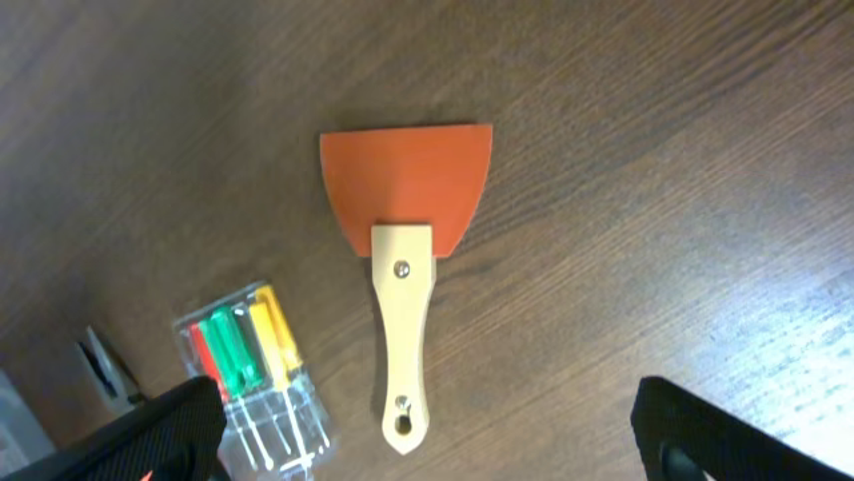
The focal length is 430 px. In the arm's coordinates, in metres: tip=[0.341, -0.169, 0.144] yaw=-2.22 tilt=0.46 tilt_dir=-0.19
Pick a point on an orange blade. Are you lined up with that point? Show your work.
Orange blade: pixel (404, 174)
Where the gripper would land: (482, 296)
Offset right in the picture ~ -0.041 m
Offset up in the picture ~ 0.068 m
Picture right, in the arm's axes = (cos(yaw), sin(yaw)) = (cos(-2.22), sin(-2.22)) = (-0.605, -0.797)
Picture up, in the arm's axes = (-sin(yaw), cos(yaw)) = (0.797, -0.605)
Move = offset right * picture right + offset up * picture up = -0.041 * (-0.605, -0.797) + 0.068 * (0.797, -0.605) = (0.079, -0.008) m
New position = tip + move = (0.341, -0.169) + (0.079, -0.008) = (0.420, -0.177) m
Length of the move = sqrt(0.079**2 + (-0.008)**2) = 0.079 m
Lined up (within 0.02 m)? 0.079 >= 0.02, so no
